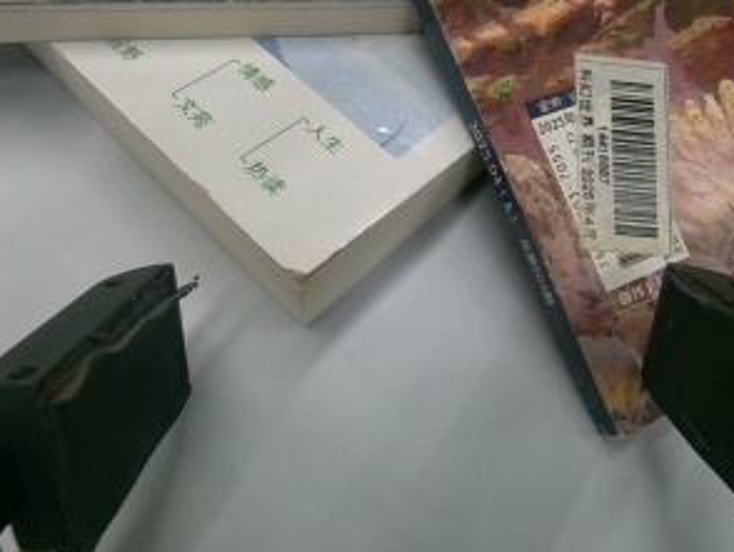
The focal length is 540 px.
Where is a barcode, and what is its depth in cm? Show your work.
Location: (632, 93)
Opposite edges: (632, 83), (637, 235)
Apparent size = sqrt((637 - 632)^2 + (235 - 83)^2) = 152 px
Real size ≈ 3.2 cm
Depth = focal length * real size / apparent size = 540 * 3.2 / 152 = 11.4 cm
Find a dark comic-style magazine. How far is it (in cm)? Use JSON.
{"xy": [732, 101], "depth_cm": 11.2}
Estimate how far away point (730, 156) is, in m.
0.11
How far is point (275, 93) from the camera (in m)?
0.11
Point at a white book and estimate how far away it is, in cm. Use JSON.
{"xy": [298, 131], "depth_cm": 10.3}
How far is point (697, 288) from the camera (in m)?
0.08
